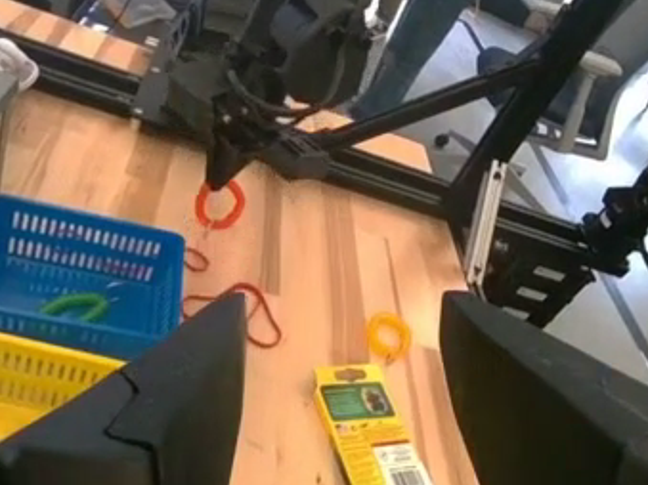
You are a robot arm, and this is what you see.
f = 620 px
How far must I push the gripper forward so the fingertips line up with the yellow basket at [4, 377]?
Roughly 24.1 centimetres.
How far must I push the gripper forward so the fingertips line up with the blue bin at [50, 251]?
Roughly 36.4 centimetres.
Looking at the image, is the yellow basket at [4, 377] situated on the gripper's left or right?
Looks like left.
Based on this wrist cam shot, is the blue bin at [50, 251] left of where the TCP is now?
yes
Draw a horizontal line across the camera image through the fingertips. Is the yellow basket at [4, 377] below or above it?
The yellow basket at [4, 377] appears below the fingertips in the camera image.
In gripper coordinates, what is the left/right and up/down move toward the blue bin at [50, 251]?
Shift 21.0 centimetres left and 14.9 centimetres down.
